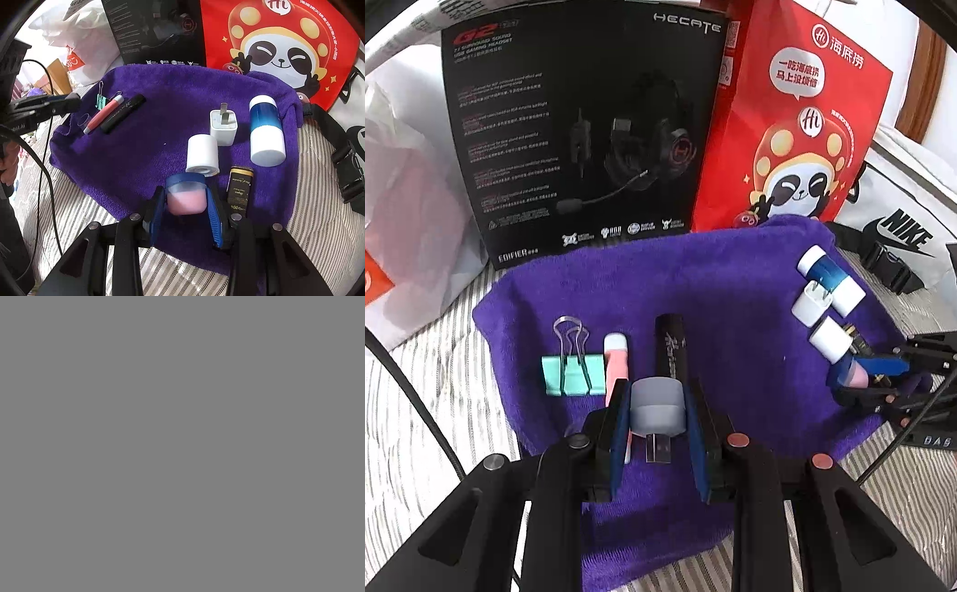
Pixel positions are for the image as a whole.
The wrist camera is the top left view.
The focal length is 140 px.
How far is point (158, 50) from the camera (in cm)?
21.3
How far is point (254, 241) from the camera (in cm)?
5.4
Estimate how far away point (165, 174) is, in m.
0.140
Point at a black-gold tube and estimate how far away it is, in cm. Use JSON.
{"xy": [240, 189], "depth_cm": 11.4}
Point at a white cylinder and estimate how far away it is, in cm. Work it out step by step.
Location: (202, 153)
Edges: (202, 174), (206, 134)
Size in the image = √((206 − 202)² + (174 − 134)²) = 40 px
Physical size ≈ 3.5 cm
Distance from the camera = focal length × physical size / size in the image = 140 × 3.5 / 40 = 12.2 cm
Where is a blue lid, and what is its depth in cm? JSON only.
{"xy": [185, 178], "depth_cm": 11.4}
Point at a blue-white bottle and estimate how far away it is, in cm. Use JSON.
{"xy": [266, 132], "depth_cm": 10.9}
